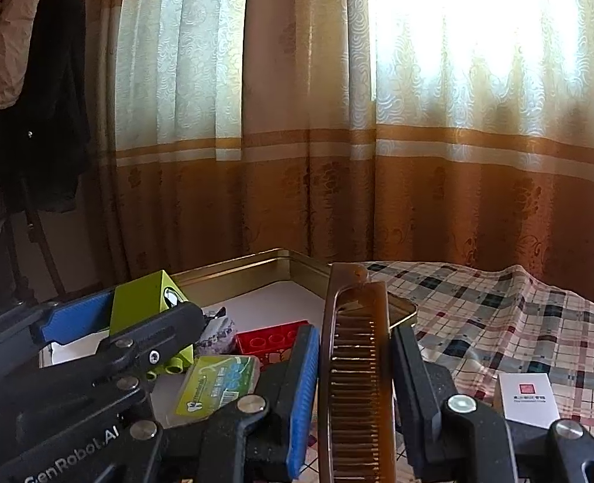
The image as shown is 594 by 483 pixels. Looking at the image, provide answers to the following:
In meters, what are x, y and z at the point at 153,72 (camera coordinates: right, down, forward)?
(-0.547, -0.607, 1.140)

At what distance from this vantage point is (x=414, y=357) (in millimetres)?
93

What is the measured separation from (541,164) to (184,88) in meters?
1.00

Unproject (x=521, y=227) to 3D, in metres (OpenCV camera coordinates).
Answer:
(0.406, -0.026, 0.563)

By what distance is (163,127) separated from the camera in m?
1.12

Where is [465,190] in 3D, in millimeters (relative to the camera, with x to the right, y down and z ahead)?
(317, -98, 624)

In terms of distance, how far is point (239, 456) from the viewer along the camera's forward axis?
0.06 metres

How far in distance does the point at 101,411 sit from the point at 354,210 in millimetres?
734

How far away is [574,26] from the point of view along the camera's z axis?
457mm

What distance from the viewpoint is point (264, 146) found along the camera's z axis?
0.79 m

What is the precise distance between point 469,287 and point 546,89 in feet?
1.35

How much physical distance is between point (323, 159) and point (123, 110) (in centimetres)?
94.6

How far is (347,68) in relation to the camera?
0.71 meters

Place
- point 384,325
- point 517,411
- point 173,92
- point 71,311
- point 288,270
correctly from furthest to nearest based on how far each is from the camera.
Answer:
point 173,92, point 288,270, point 517,411, point 71,311, point 384,325

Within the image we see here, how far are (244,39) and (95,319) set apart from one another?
2.518 ft

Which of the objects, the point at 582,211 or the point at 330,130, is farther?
the point at 330,130

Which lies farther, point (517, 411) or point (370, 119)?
point (370, 119)

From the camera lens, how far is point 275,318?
35.2 centimetres

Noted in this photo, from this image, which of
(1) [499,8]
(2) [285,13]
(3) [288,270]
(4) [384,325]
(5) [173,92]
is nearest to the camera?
(4) [384,325]

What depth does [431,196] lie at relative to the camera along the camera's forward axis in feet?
2.26

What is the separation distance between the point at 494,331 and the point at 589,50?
1.915 ft

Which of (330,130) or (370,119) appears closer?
(370,119)

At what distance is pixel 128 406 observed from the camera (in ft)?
0.27
